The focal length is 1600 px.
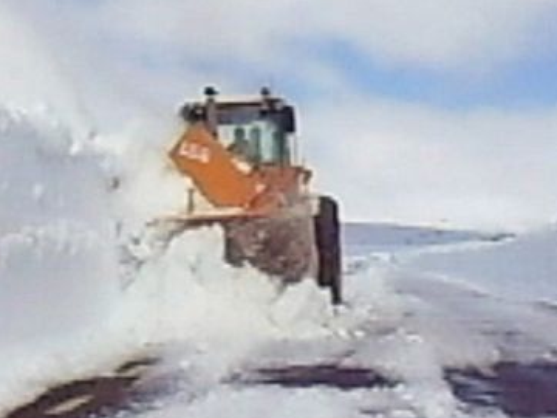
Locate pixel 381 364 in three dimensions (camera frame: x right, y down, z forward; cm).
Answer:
(85, 129, 1331)

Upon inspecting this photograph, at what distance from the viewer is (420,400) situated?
10509 millimetres

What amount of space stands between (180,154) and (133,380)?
7.65 meters

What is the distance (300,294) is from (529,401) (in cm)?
825

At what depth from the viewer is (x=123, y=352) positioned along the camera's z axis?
15719 millimetres

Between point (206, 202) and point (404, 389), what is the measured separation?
347 inches

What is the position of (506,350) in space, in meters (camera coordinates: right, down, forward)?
(2.24, 1.39, 15.81)

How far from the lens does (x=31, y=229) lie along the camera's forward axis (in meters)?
15.1

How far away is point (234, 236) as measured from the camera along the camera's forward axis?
1913 cm

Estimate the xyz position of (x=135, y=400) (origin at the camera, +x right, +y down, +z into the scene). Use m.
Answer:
(-0.96, 1.28, 10.67)

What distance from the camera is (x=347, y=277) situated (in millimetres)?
46657

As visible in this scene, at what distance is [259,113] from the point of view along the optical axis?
2264cm

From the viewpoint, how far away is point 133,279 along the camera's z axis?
1884 cm

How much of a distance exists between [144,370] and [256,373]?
1290 mm

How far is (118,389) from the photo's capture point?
11.6m

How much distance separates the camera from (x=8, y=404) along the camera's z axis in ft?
35.8

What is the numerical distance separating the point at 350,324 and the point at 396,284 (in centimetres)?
2360
